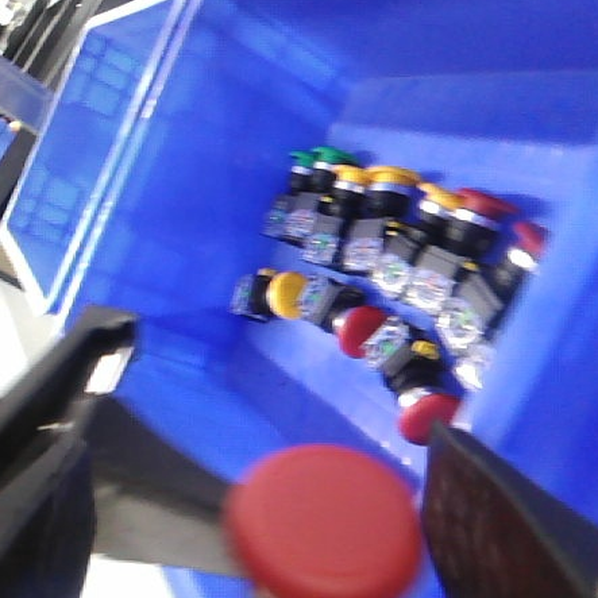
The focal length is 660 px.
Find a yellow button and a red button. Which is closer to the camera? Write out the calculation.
Yellow button: pixel (285, 286), depth ≈ 50.0 cm
Red button: pixel (321, 523), depth ≈ 12.0 cm
Compare the depths: 12.0 < 50.0
Answer: red button
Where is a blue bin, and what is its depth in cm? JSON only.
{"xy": [537, 100], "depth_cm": 39.1}
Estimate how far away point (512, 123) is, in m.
0.401
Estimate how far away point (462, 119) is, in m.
0.438
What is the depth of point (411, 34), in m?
0.439
